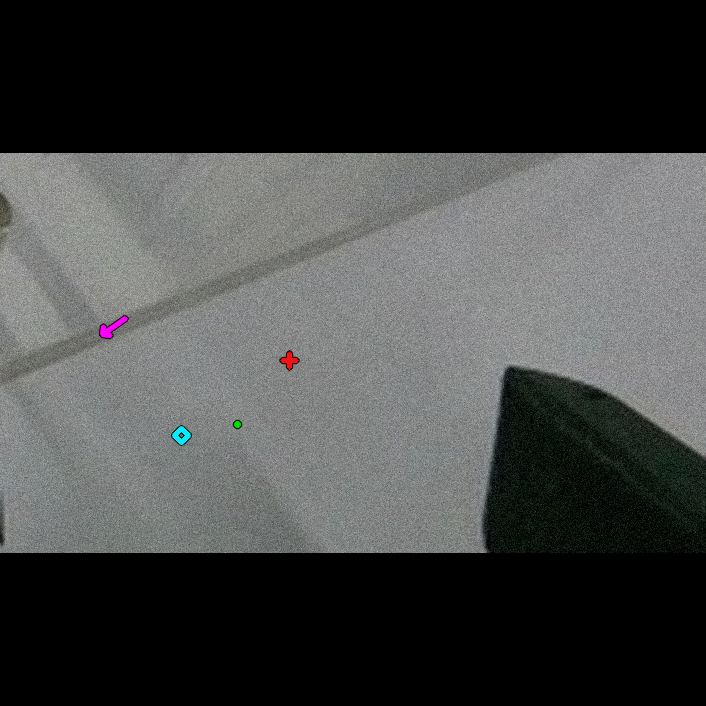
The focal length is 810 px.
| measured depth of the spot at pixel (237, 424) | 135 millimetres |
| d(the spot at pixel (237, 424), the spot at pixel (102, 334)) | 28 millimetres |
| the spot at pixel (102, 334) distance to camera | 134 millimetres |
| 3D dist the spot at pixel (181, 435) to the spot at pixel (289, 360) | 26 millimetres |
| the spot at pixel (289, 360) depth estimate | 146 millimetres |
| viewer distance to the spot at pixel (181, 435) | 130 millimetres |
